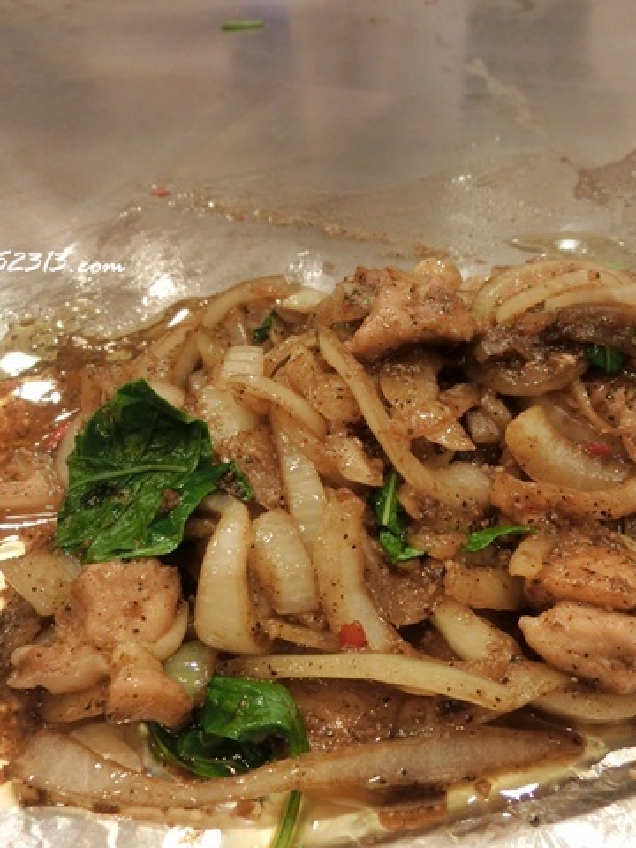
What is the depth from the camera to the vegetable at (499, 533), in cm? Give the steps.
Edge pixels: (464, 551), (530, 527)
True span across the line of sight ≈ 2.0 cm
Span in the image = sqrt((530 - 464)^2 + (551 - 527)^2) = 70 px
Focal length ≈ 780 px
Depth = focal length * true span / span in the image = 780 * 2.0 / 70 = 22.3 cm
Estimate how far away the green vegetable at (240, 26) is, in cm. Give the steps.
Edge pixels: (221, 27), (264, 24)
True span across the line of sight ≈ 4.6 cm
Span in the image = sqrt((264 - 221)^2 + (27 - 24)^2) = 43 px
Depth = focal length * true span / span in the image = 780 * 4.6 / 43 = 83.4 cm
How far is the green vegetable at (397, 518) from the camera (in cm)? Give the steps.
Edge pixels: (388, 473), (416, 559)
True span across the line of sight ≈ 2.7 cm
Span in the image = sqrt((416 - 388)^2 + (559 - 473)^2) = 90 px
Depth = focal length * true span / span in the image = 780 * 2.7 / 90 = 23.4 cm
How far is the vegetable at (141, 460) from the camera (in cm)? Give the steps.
Edge pixels: (55, 545), (209, 431)
True span across the line of sight ≈ 6.3 cm
Span in the image = sqrt((209 - 55)^2 + (545 - 431)^2) = 192 px
Depth = focal length * true span / span in the image = 780 * 6.3 / 192 = 25.6 cm
